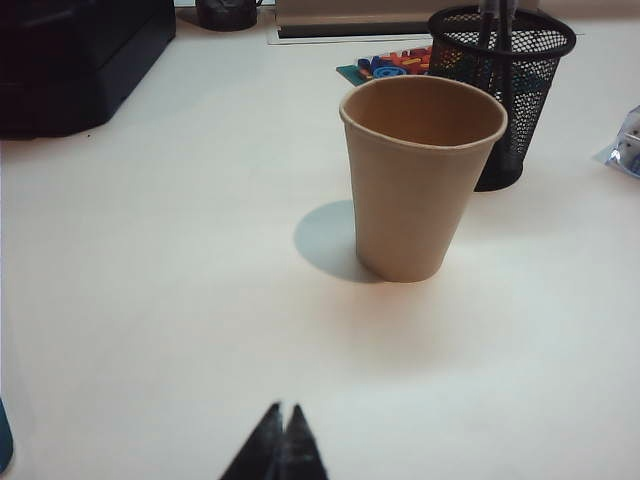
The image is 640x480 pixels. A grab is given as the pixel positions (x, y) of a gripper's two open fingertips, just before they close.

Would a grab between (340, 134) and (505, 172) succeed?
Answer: Yes

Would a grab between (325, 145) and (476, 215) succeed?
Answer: Yes

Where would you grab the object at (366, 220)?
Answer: [[327, 150], [503, 173]]

